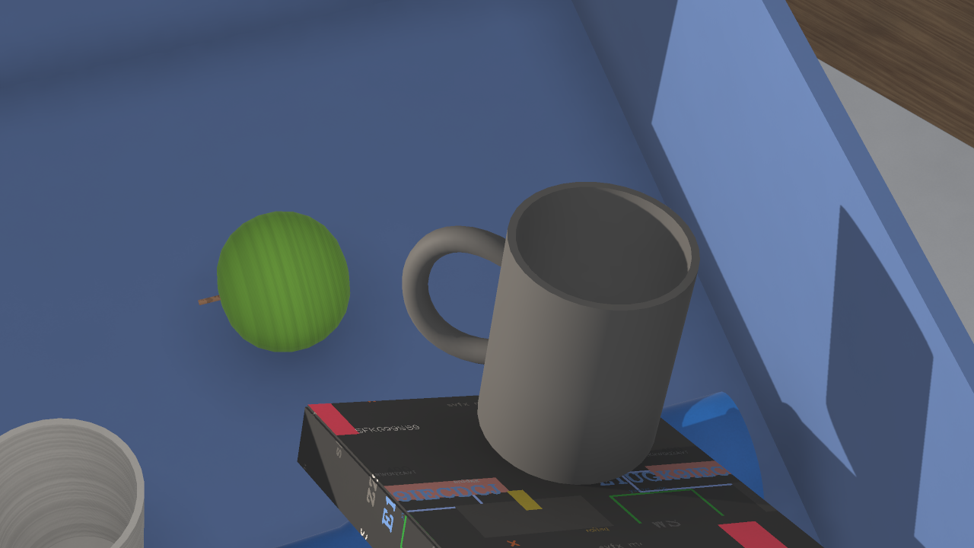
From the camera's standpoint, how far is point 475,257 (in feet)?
3.30

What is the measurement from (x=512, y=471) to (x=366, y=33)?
399mm

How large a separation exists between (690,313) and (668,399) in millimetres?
52

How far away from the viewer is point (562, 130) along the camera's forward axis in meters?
1.05

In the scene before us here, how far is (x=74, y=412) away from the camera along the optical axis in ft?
3.13

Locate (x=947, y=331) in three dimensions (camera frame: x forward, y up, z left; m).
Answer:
(0.710, -0.020, -0.160)

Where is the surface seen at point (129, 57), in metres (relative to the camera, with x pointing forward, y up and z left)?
(1.087, 0.115, 0.190)

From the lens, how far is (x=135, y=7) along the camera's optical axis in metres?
1.06

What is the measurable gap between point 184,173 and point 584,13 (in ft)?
0.75

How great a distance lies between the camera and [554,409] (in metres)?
0.74

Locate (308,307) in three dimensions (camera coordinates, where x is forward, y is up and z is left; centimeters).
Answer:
(92.9, -1.5, 8.1)

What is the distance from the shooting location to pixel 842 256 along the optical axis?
0.79m

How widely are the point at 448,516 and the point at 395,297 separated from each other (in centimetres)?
28.4

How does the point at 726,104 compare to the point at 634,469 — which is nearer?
the point at 634,469

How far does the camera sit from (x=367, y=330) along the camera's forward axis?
97.9 cm

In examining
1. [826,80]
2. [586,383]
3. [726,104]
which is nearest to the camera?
[586,383]

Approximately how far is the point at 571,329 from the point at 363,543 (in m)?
0.19

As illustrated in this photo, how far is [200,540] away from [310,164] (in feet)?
0.73

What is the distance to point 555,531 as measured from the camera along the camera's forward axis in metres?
0.72

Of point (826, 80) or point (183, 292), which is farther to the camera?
point (183, 292)

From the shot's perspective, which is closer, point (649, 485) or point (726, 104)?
point (649, 485)

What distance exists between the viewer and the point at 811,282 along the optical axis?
83.2 cm

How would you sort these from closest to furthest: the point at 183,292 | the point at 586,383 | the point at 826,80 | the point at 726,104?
the point at 586,383, the point at 826,80, the point at 726,104, the point at 183,292
